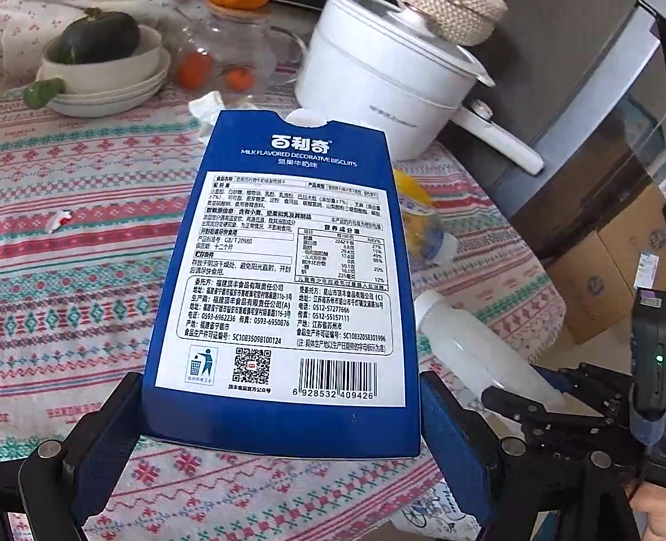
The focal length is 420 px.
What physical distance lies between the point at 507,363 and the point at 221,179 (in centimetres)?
22.6

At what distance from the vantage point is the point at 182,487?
174 millimetres

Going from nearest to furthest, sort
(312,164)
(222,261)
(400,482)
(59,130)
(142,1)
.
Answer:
(222,261) < (312,164) < (400,482) < (59,130) < (142,1)

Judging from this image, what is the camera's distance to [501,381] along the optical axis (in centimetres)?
22.5

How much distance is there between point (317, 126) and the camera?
15.6cm

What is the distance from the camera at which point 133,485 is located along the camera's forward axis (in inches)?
6.27

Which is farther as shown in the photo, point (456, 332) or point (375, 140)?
point (456, 332)

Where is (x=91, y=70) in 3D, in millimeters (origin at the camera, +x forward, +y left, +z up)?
(249, 233, 207)

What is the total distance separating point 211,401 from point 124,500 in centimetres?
14.9

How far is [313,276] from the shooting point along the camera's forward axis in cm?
11.4

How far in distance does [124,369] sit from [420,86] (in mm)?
401

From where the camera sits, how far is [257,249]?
11.5 cm

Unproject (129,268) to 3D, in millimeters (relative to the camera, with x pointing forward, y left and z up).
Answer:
(239, 155, 2)

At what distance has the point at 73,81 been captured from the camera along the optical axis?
24.8 centimetres

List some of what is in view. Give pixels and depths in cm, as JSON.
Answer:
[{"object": "small paper scrap", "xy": [60, 220], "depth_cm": 22.9}, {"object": "white electric pot", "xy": [384, 75], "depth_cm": 35.3}, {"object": "blue biscuit box", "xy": [288, 267], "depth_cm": 11.4}, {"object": "patterned tablecloth", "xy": [12, 295], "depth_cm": 17.9}]

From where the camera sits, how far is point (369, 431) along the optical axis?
92mm

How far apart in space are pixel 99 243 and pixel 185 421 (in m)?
0.222
